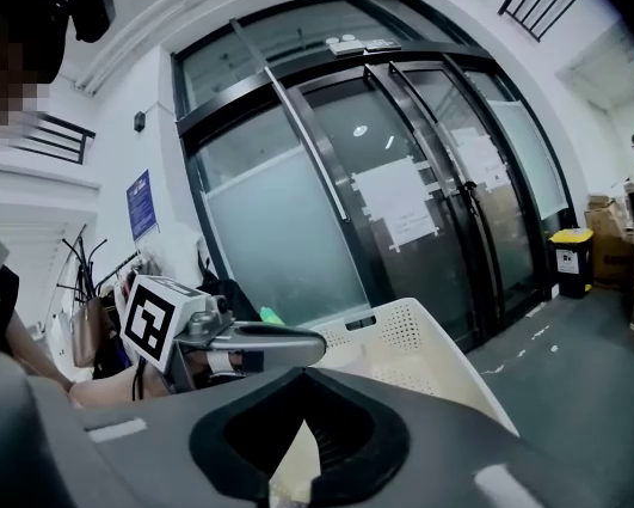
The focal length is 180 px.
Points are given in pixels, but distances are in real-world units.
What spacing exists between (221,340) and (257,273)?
1.197 metres

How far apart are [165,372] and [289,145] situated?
153.1 cm

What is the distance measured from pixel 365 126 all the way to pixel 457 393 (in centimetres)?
157.7

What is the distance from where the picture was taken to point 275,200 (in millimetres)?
1279

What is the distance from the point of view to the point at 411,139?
119.7 centimetres

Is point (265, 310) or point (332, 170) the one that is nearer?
point (265, 310)

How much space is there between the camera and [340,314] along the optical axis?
1216 mm

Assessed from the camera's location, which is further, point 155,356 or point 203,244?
point 203,244

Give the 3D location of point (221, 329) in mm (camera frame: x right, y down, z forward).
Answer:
(-94, 72, 153)

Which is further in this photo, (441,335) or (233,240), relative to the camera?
(233,240)

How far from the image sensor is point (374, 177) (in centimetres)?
120.1

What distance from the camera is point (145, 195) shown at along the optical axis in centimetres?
96.9

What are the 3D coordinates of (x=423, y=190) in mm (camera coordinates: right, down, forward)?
(746, -457, 1170)

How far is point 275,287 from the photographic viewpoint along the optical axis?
4.147 ft

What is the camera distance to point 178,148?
1.206 metres

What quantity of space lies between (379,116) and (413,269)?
3.884 ft

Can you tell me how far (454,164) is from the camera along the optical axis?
3.662 feet
